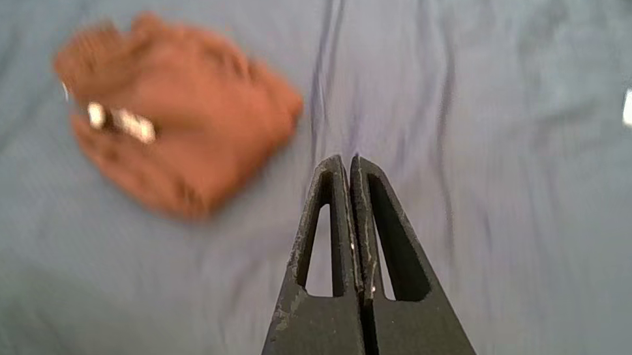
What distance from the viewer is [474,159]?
474mm

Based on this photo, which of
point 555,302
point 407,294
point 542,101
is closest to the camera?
point 407,294

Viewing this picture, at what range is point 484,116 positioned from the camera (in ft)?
1.705

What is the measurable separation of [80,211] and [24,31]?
1.217 feet

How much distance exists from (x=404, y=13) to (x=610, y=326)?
0.504 metres

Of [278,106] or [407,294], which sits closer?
[407,294]

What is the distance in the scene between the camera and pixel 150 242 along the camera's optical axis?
0.405 m

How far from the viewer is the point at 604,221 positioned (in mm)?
429

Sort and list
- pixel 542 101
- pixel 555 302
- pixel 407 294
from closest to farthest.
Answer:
pixel 407 294 < pixel 555 302 < pixel 542 101

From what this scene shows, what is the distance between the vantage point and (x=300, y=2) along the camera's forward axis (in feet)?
2.203

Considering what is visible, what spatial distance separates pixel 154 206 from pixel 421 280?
37.1cm

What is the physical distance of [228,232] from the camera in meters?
0.412

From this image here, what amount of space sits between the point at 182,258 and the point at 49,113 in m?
0.292

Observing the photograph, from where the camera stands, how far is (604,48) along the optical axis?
613 mm

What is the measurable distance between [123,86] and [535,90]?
20.37 inches

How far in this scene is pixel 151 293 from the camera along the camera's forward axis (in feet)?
1.223

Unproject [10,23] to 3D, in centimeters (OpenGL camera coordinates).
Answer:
(-46.3, 23.4, -61.8)

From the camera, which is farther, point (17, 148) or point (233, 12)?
point (233, 12)

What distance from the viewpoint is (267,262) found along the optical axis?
392mm

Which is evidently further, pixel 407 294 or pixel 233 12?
pixel 233 12

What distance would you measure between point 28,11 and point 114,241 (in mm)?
474

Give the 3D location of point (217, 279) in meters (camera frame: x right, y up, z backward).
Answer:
(-0.091, -0.095, -0.381)

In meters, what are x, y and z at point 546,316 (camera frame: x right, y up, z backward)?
(0.205, -0.124, -0.369)
